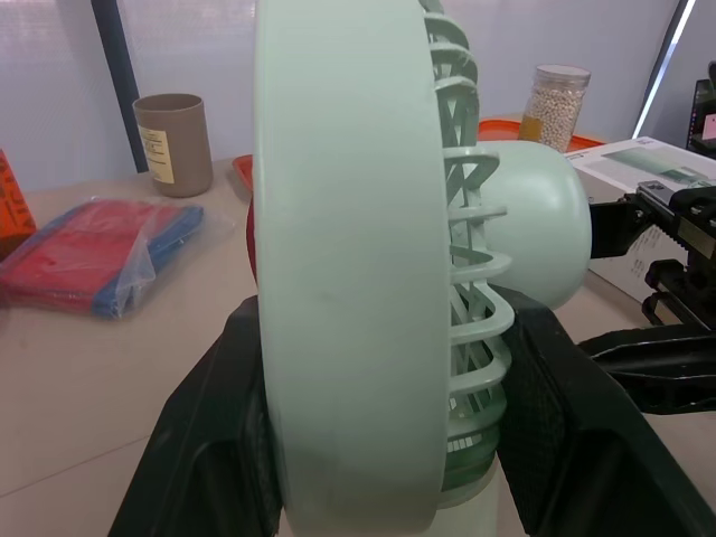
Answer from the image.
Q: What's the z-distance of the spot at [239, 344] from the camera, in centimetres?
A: 6.9
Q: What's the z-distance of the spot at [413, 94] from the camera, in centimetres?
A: 6.1
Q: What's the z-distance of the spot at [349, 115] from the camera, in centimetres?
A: 6.0
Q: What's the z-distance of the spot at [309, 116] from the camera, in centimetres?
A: 6.0
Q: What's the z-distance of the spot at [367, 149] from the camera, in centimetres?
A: 5.9
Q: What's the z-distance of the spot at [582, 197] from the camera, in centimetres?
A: 11.0
